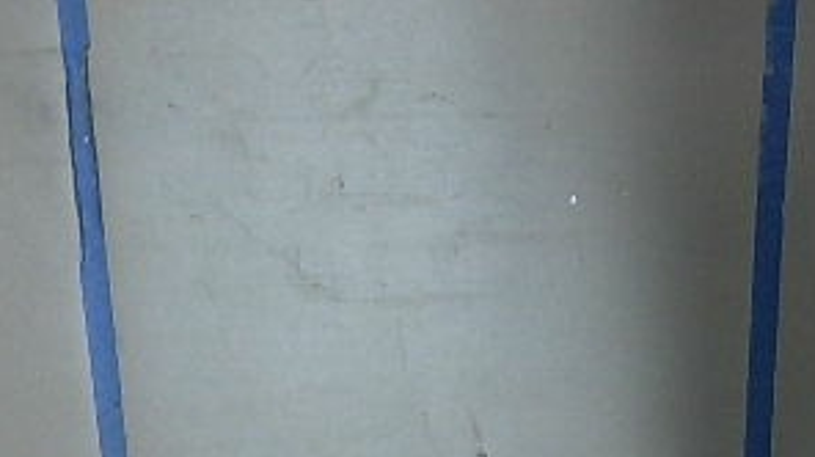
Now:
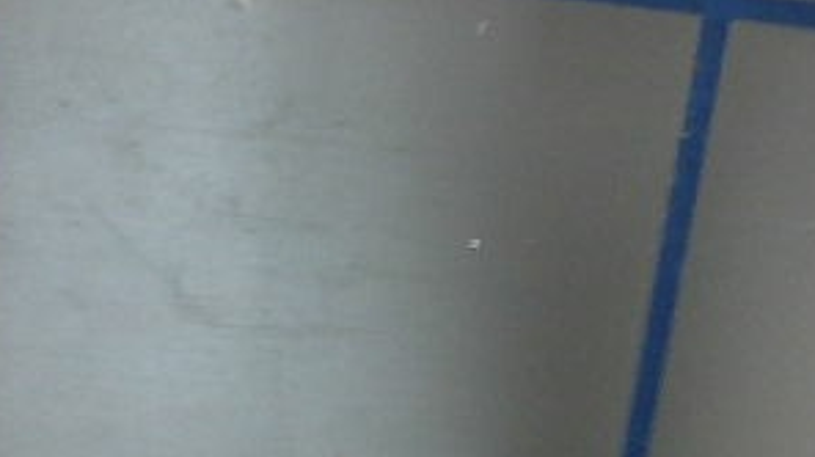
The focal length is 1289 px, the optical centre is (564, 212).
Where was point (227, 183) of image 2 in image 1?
[329, 166]
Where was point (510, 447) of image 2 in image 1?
[633, 397]
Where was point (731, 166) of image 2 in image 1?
out of view
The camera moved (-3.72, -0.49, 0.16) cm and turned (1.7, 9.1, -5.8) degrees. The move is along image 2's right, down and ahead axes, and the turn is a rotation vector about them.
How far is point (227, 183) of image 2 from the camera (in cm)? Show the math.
Same point in image 1: (329, 166)
Lens distortion: small
Corrected for the turn = (329, 166) rotated by (-1.7, -9.1, 5.8) degrees = (114, 168)
Parallax in x = 114 - 227 = -113 px
Pixels from centre = 114 - 564 = -450 px
Depth = (focal length * move right - pixels from centre * move ahead) / parallax = (1289 * (-3.72) - (-450) * 0.16) / (-113) = (-4795.08 - (-72)) / (-113) = -4723.08 / (-113) = 41.8 cm
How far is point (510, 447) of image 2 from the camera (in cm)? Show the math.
Same point in image 1: (633, 397)
Lens distortion: small
Corrected for the turn = (633, 397) rotated by (-1.7, -9.1, 5.8) degrees = (407, 433)
Parallax in x = 407 - 510 = -103 px
Pixels from centre = 407 - 564 = -157 px
Depth = (focal length * move right - pixels from centre * move ahead) / parallax = (1289 * (-3.72) - (-157) * 0.16) / (-103) = (-4795.08 - (-25.12)) / (-103) = -4769.96 / (-103) = 46.3 cm
